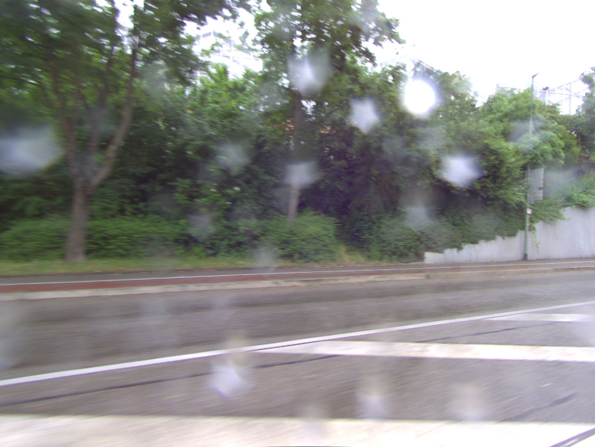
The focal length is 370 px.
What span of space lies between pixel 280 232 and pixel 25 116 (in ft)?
35.6

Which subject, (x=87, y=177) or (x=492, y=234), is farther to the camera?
(x=492, y=234)

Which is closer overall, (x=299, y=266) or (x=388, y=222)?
(x=299, y=266)

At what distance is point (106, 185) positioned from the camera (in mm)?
14792

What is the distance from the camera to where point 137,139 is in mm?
16021

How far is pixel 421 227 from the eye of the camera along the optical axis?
47.2 feet

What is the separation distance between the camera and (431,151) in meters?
13.8

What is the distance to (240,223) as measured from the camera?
1378 centimetres

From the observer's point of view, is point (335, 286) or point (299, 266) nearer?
point (335, 286)

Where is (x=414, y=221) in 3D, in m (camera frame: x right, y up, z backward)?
(4.69, 0.09, -14.56)

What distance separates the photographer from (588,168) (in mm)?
20653

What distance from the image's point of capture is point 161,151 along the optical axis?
1555 cm

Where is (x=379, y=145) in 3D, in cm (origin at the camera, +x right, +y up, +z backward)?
(361, 332, -1609)

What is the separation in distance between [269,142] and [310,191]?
3.84 metres

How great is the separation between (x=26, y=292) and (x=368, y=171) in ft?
38.2

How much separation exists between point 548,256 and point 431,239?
22.1 feet

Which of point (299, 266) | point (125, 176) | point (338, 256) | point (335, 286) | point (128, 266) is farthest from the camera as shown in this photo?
point (125, 176)

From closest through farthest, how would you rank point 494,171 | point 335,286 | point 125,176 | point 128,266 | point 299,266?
1. point 335,286
2. point 128,266
3. point 299,266
4. point 494,171
5. point 125,176

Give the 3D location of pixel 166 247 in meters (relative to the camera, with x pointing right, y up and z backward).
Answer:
(-4.71, -0.85, -13.36)

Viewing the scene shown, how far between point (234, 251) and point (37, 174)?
7503 millimetres

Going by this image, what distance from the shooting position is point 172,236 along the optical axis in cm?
1337

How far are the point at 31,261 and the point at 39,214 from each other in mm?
3526

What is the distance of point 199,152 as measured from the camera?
14622mm
